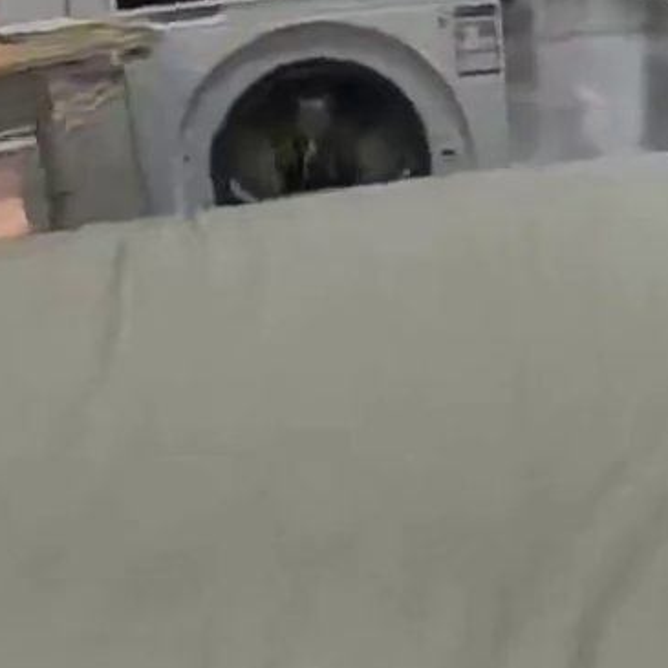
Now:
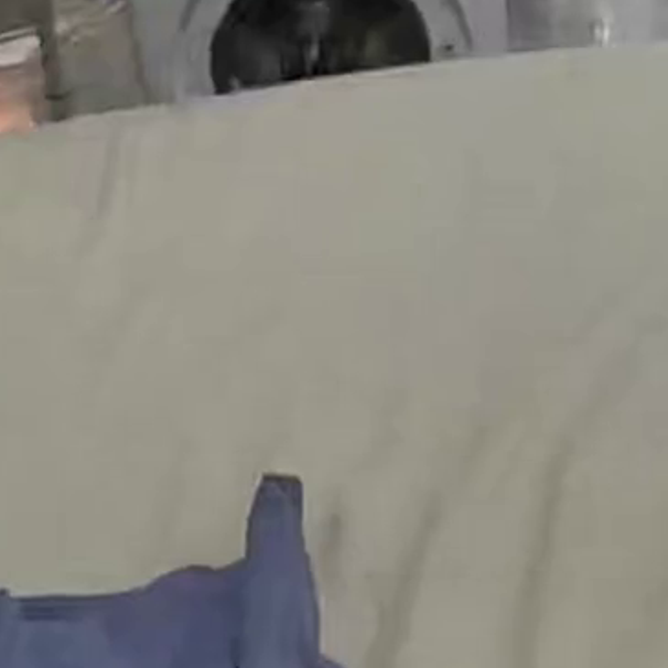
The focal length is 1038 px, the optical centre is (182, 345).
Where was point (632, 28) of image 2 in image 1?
[622, 121]
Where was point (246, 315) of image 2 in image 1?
[264, 457]
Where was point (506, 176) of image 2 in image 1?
[521, 303]
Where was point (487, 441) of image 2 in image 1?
[518, 602]
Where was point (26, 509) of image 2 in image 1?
out of view
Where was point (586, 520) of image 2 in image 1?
out of view
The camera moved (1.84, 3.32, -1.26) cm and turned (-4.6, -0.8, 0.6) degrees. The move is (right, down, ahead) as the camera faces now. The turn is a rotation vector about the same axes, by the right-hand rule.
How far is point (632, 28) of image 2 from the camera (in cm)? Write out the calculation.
In image 1: (622, 121)
Lens distortion: too large to triangulate
Depth ≈ 358.6 cm
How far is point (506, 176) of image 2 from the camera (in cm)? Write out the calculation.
In image 1: (521, 303)
Lens distortion: too large to triangulate
Depth ≈ 72.8 cm
